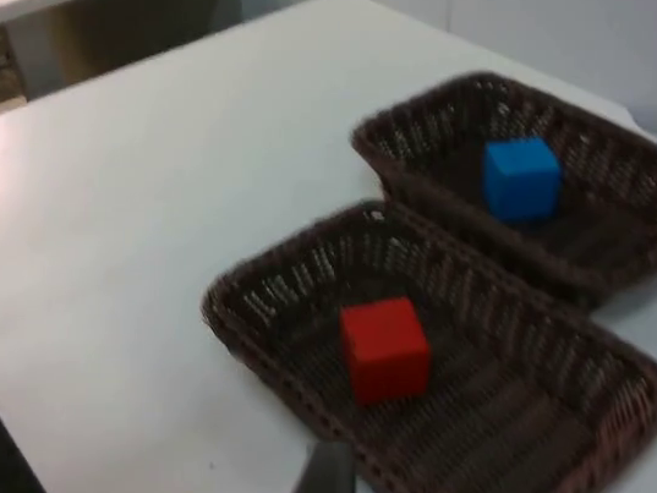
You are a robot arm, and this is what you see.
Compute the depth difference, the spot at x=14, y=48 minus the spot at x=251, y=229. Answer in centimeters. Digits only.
54.9

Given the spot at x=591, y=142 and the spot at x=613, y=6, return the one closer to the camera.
spot at x=591, y=142

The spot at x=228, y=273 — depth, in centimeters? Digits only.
55.6

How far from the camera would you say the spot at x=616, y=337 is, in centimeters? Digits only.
49.1

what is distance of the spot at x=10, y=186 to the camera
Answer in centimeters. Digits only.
76.7

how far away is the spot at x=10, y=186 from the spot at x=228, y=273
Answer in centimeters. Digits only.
33.7

